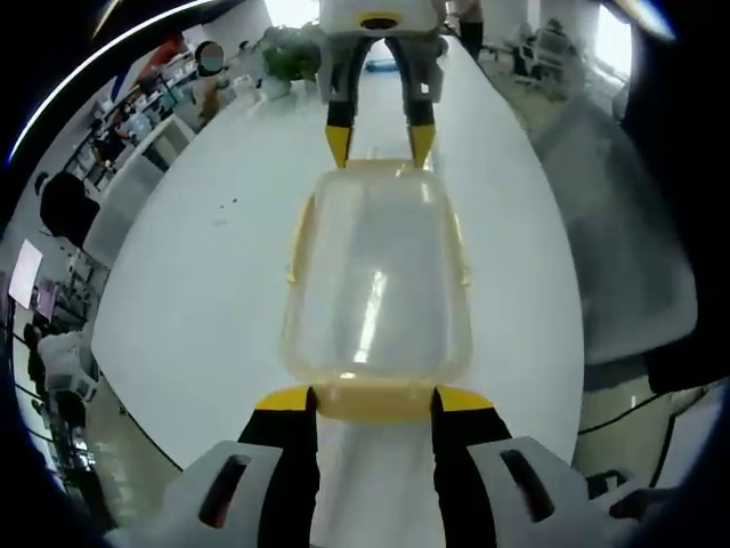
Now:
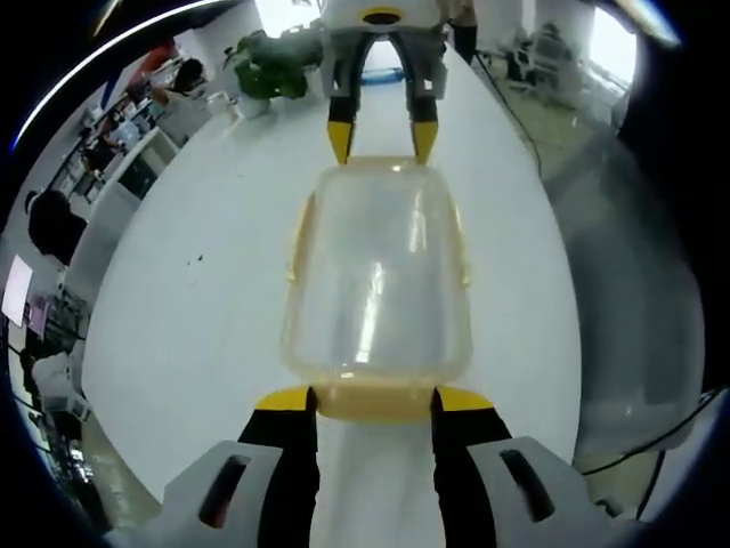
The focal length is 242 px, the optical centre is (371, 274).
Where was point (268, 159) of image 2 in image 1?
[294, 127]
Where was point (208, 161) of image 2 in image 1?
[234, 134]
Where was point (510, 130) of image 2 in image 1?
[504, 107]
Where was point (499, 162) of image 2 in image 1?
[492, 128]
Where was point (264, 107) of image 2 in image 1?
[286, 89]
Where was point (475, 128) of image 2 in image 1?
[473, 105]
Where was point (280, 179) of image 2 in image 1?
[307, 141]
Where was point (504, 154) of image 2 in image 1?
[497, 123]
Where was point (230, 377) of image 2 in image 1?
[258, 287]
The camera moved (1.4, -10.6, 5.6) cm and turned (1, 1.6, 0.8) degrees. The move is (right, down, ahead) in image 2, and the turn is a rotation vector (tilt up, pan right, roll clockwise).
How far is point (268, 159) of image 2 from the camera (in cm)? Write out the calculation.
In image 1: (294, 127)
Lens distortion: too large to triangulate
Depth by eye: about 45.9 cm
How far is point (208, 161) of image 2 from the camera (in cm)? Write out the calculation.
In image 1: (234, 134)
Lens distortion: too large to triangulate
Depth by eye: about 54.1 cm
